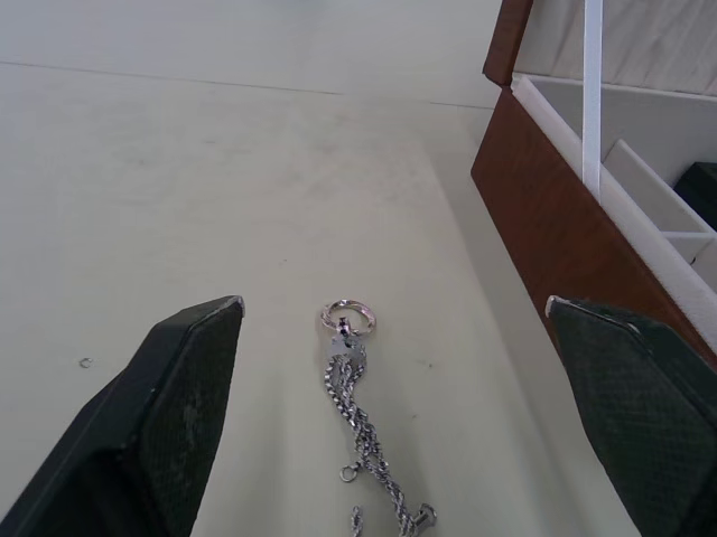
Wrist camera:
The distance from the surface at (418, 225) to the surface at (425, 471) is 118mm.
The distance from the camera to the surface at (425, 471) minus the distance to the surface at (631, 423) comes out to 64mm.
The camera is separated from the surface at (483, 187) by 236mm.
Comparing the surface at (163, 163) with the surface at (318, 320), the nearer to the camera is the surface at (318, 320).
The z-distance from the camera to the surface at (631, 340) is 71mm.
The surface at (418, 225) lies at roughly 218mm from the camera.
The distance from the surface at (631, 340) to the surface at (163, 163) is 225mm.
